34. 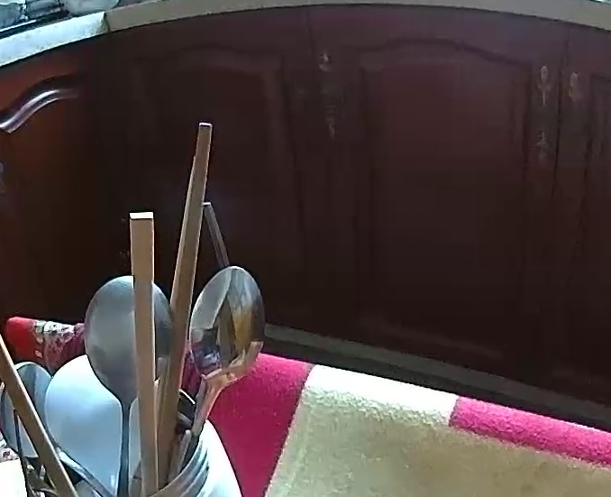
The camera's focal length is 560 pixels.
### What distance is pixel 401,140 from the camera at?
About 936 mm

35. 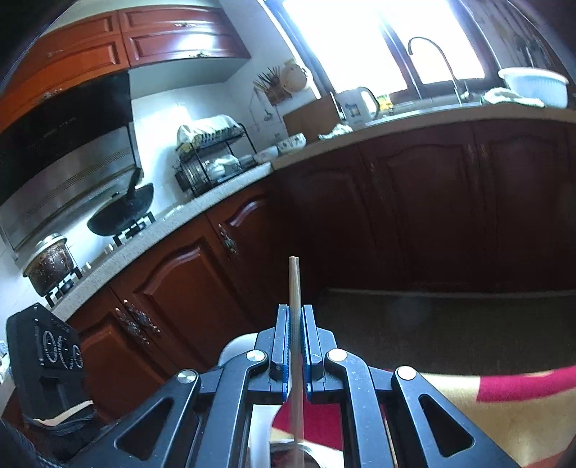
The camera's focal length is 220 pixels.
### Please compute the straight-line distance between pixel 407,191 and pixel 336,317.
About 666 mm

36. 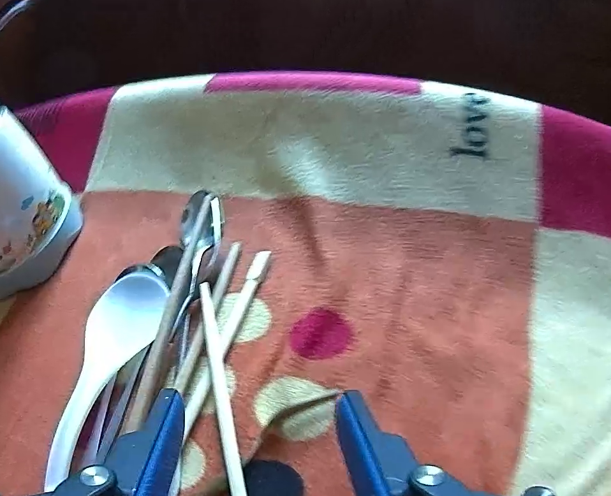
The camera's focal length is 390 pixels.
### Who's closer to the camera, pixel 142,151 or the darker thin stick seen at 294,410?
The darker thin stick seen at 294,410

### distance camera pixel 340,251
About 230 mm

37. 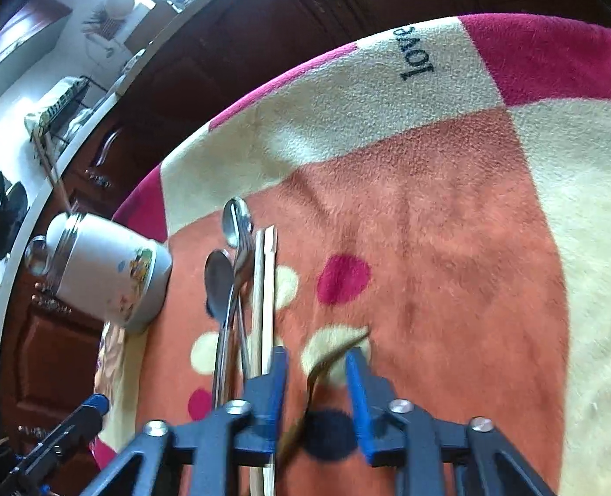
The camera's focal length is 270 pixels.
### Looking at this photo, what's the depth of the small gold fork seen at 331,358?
About 125 mm

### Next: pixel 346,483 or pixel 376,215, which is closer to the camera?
Pixel 346,483

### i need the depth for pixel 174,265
About 260 mm

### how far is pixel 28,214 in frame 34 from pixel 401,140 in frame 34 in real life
About 647 mm

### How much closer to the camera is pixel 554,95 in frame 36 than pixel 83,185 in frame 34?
261 mm

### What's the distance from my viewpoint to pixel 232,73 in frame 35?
About 1225 mm

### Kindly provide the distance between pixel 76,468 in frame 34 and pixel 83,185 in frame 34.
About 890 mm

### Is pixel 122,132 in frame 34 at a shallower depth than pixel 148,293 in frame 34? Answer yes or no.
No

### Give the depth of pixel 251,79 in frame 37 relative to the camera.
About 794 mm

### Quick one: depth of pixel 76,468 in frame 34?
About 211 mm

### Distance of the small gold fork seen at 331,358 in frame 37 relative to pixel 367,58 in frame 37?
About 203 mm

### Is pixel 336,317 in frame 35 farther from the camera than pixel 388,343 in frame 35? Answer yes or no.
Yes

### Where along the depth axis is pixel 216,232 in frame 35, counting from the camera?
About 738 mm

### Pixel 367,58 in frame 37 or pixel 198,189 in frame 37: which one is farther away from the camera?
Pixel 198,189 in frame 37

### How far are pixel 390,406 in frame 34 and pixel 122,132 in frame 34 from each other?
About 953 mm

